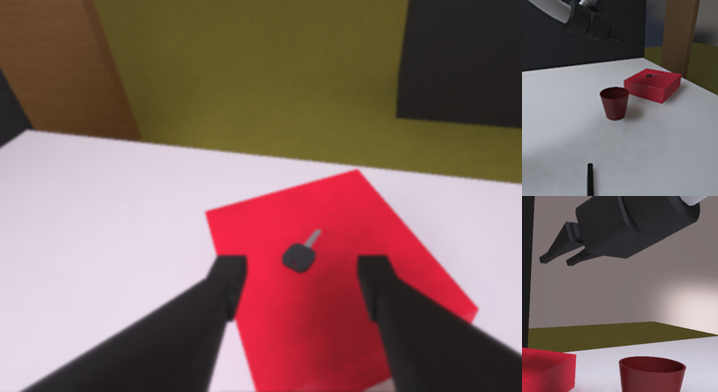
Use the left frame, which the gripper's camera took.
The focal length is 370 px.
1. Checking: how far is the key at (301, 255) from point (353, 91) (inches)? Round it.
81
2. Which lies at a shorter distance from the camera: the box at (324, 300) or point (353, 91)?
box at (324, 300)
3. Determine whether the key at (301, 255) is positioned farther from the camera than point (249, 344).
yes
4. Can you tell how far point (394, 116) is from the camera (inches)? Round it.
75
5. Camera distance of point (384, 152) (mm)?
1679
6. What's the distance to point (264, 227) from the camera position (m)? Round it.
0.34
